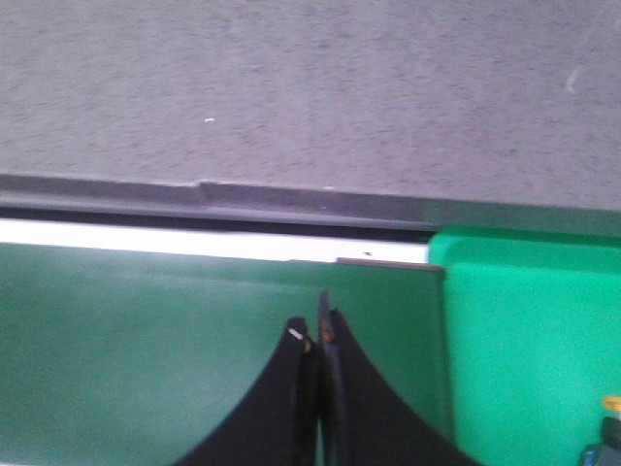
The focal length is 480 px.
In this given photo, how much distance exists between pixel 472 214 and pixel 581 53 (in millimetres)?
184

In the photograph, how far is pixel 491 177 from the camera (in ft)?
1.140

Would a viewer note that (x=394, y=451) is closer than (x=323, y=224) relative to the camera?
Yes

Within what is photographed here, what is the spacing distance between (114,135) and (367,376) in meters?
0.341

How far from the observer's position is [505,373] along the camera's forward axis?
0.373 m

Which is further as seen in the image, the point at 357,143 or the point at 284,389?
the point at 357,143

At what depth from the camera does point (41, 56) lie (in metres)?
0.413

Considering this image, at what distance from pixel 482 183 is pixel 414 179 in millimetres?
48

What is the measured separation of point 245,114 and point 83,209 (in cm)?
15.3

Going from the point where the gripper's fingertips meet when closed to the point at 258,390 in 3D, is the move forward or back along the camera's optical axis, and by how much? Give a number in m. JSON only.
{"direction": "back", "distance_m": 0.036}

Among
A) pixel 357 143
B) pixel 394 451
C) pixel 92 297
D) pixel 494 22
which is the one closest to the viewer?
pixel 394 451

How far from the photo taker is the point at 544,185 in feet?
1.126

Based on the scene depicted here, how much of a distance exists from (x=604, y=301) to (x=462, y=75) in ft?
0.723

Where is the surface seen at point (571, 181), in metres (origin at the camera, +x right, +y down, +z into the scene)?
(0.189, -0.029, 0.345)

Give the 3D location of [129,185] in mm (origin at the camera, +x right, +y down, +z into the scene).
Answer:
(-131, -26, 354)

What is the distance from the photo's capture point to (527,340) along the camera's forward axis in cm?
38.4

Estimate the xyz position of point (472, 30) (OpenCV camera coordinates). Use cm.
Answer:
(14.5, -16.8, 42.3)

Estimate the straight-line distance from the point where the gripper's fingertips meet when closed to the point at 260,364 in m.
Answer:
0.204

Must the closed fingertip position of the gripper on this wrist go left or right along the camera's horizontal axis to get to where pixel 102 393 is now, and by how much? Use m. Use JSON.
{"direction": "left", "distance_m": 0.131}

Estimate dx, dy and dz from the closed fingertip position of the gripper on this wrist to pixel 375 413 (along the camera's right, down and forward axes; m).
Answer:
(0.007, -0.003, -0.044)

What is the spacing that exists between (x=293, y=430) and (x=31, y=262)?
336 mm

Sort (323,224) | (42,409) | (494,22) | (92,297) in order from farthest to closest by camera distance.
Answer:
(494,22) → (323,224) → (92,297) → (42,409)

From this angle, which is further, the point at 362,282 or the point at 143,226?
the point at 143,226

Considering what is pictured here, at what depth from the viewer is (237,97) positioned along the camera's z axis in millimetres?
388

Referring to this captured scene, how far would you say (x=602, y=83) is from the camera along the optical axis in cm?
39.1

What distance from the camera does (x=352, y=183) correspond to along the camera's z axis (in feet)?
1.138

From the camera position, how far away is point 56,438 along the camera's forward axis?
0.290m
